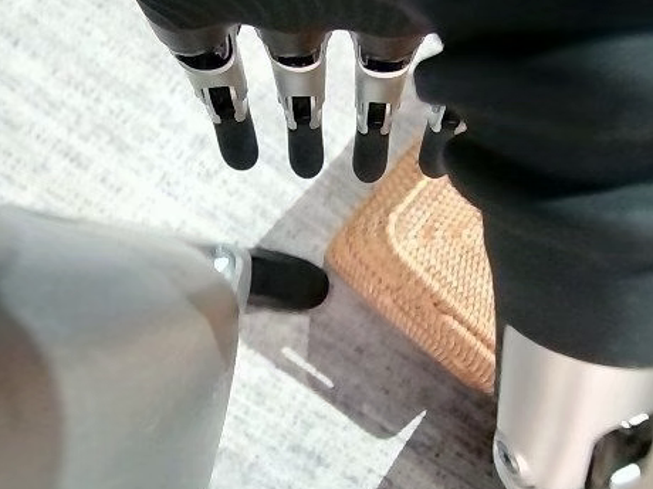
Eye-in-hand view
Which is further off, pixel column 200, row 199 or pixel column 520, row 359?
pixel column 200, row 199
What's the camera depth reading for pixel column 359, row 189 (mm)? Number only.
581
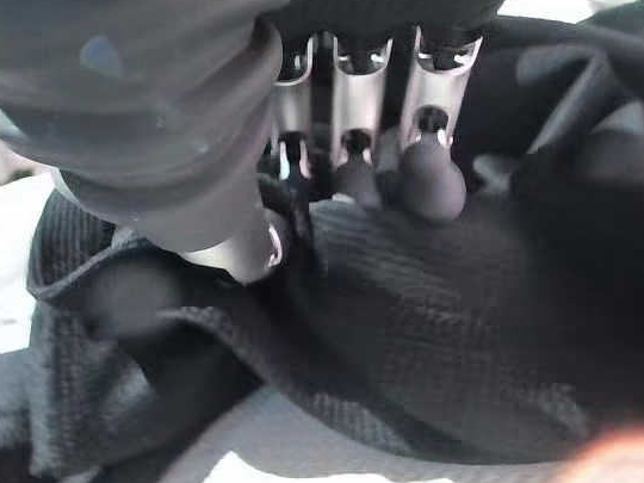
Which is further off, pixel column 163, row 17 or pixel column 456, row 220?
pixel column 456, row 220
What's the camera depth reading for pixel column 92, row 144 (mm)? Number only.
39
